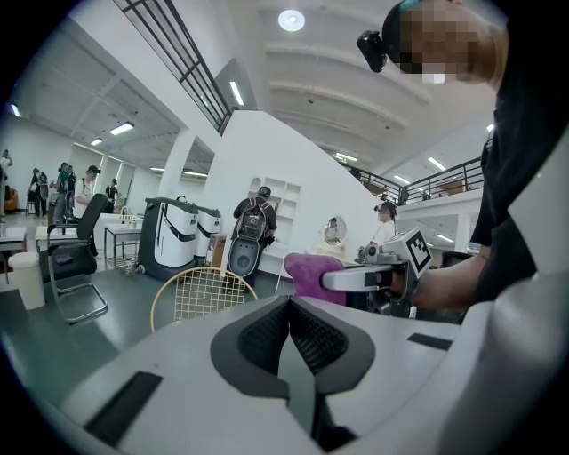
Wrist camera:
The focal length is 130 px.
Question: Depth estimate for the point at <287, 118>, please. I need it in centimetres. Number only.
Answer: 485.7

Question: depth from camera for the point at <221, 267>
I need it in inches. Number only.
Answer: 81.9

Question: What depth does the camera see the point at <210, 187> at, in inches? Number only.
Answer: 101.4

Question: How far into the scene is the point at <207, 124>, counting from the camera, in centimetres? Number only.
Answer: 205.3

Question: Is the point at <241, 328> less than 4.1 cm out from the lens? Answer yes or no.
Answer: No.

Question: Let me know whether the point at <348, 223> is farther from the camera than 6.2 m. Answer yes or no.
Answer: No.

